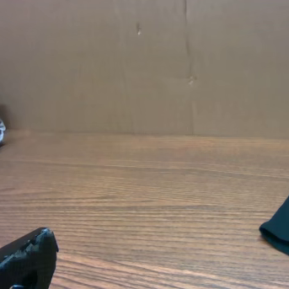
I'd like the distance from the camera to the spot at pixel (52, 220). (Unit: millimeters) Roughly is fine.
420 millimetres
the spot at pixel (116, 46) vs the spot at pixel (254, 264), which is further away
the spot at pixel (116, 46)
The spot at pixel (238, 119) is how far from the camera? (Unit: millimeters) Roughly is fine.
585 millimetres
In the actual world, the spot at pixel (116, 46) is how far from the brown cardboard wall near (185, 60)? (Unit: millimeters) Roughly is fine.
151 millimetres
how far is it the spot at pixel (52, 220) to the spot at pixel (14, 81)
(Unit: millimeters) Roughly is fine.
442 millimetres
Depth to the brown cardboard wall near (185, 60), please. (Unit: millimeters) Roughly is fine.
563 millimetres
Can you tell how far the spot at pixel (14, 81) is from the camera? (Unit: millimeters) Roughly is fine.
721 millimetres
